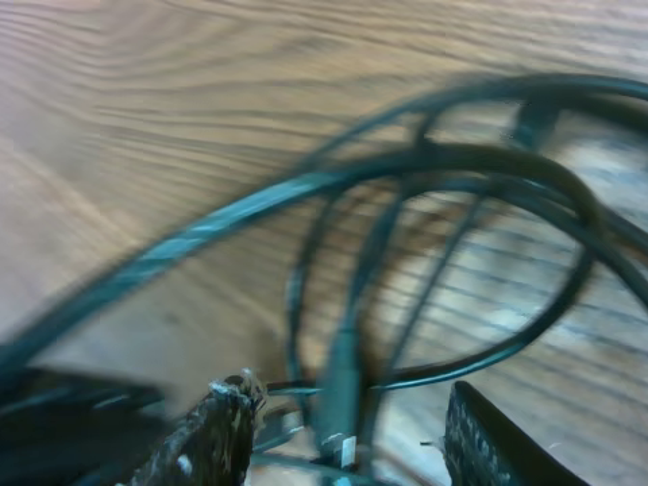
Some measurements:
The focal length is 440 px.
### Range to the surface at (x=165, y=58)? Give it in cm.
Around 25.4 centimetres.

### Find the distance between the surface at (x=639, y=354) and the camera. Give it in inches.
Its depth is about 4.7 inches.

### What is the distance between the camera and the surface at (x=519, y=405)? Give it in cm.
The depth is 13.5 centimetres.

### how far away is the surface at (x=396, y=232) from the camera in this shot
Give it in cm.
I'd say 16.4 centimetres.

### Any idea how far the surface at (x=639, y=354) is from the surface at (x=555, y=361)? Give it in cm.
Around 2.3 centimetres.

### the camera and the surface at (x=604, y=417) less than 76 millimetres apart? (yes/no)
No.

